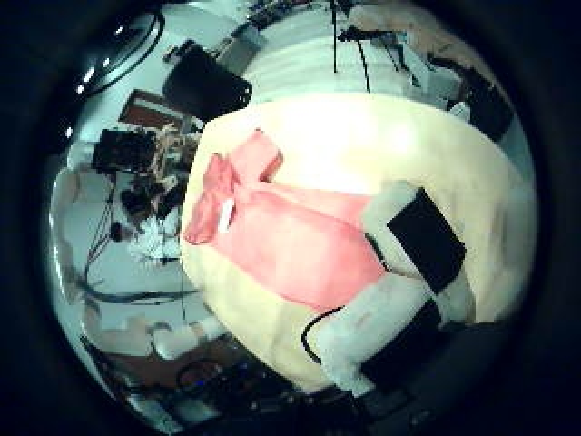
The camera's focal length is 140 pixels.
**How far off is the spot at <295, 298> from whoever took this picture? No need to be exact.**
224 millimetres

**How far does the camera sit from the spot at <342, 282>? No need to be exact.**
193 millimetres

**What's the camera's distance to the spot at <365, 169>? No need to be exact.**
198 millimetres

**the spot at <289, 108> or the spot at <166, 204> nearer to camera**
the spot at <289, 108>

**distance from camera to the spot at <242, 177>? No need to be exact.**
329 millimetres

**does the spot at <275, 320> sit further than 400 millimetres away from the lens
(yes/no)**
no

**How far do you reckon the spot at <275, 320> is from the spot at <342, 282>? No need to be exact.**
207 millimetres

